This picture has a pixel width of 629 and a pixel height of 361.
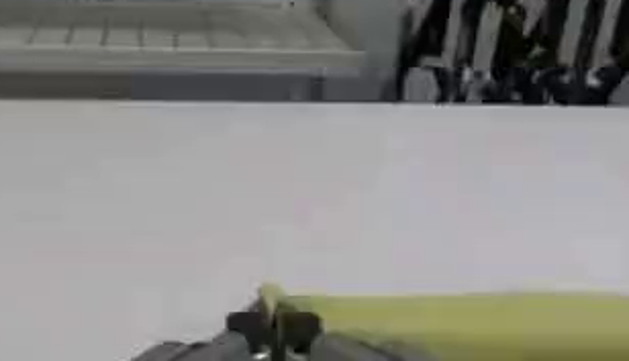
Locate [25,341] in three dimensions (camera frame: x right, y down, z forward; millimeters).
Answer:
(-129, 72, 288)

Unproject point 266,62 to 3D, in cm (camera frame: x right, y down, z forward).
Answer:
(-7.8, -18.7, 105.7)

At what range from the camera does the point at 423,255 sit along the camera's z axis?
39.8 cm

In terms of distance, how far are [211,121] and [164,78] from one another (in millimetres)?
827

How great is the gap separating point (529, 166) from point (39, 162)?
37.0 centimetres

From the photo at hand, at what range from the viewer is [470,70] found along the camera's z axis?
4.110 ft

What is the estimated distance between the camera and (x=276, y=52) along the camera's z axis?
3.452 ft

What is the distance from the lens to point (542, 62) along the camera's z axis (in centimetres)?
132.6

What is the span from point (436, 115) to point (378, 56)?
0.441 meters

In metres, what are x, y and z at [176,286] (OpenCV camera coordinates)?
(-0.071, 0.054, 0.340)

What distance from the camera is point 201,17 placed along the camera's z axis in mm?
1250

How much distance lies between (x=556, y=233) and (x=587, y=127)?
23.7cm

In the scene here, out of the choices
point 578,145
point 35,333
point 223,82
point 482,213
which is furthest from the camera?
point 223,82

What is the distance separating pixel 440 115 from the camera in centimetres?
63.6

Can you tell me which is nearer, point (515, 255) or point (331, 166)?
point (515, 255)

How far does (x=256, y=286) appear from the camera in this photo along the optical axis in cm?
35.1

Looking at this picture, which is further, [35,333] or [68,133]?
[68,133]

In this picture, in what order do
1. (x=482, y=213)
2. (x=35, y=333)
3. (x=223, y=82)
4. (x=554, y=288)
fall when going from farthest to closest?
(x=223, y=82)
(x=482, y=213)
(x=554, y=288)
(x=35, y=333)

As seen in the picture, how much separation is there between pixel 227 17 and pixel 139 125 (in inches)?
30.36

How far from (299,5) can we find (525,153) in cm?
92.5

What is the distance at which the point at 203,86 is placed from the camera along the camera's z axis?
4.567 ft

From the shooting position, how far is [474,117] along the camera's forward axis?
646 mm

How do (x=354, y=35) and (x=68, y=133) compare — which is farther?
(x=354, y=35)
